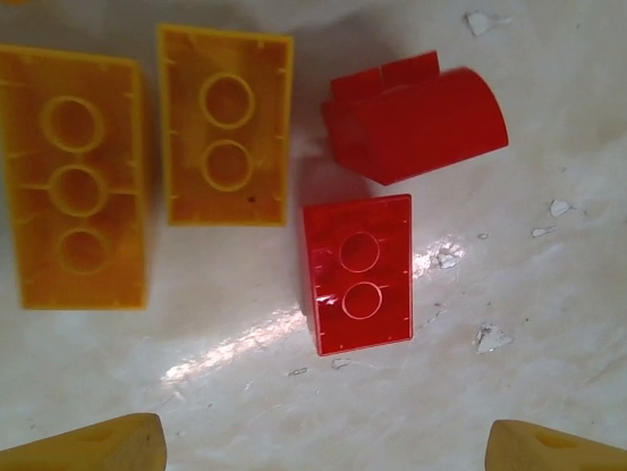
Let me know whether the orange-yellow brick located at (226, 82) exceeds 0.05 metres in width. Return a boolean.
false
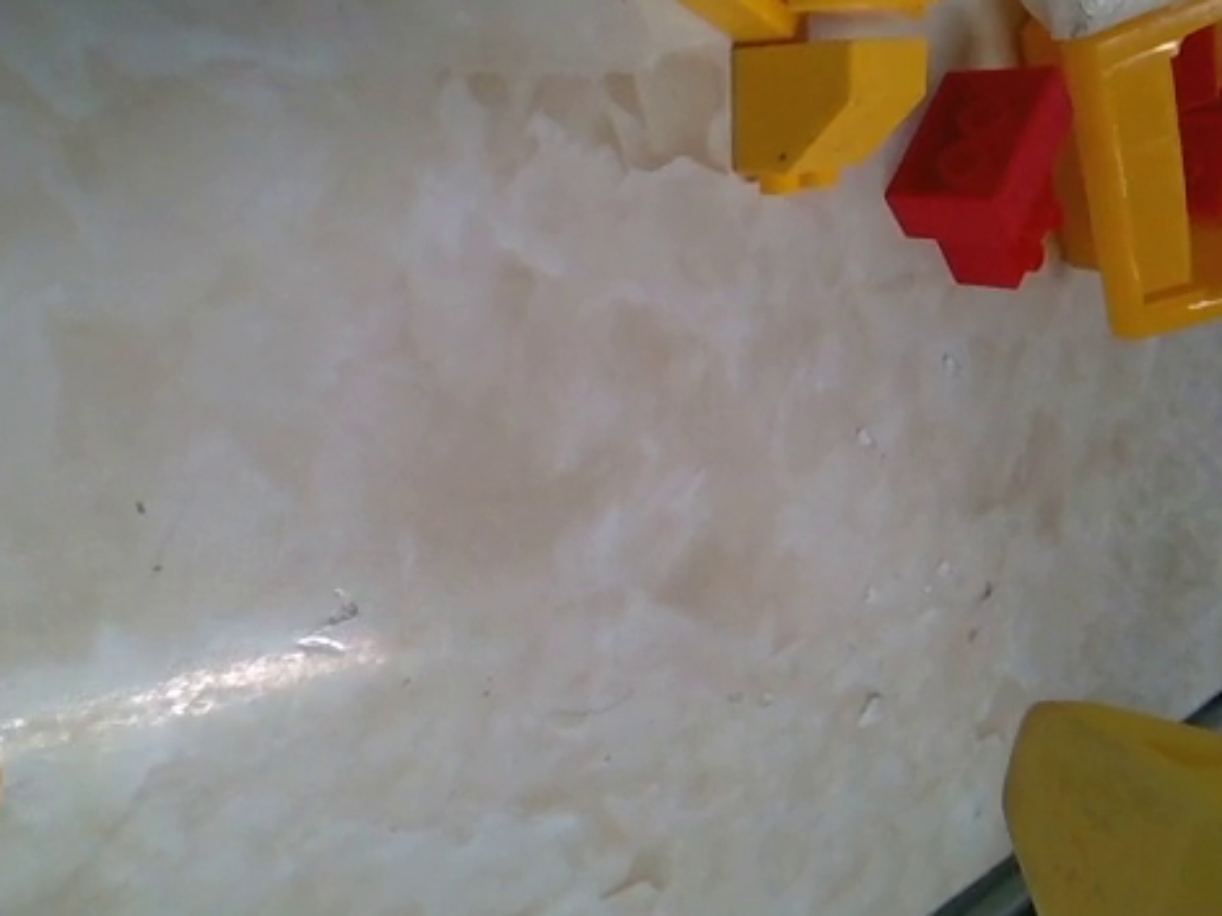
Let me know whether the red lego located at (969, 188) exceeds 0.06 metres in width. Return a boolean.
false
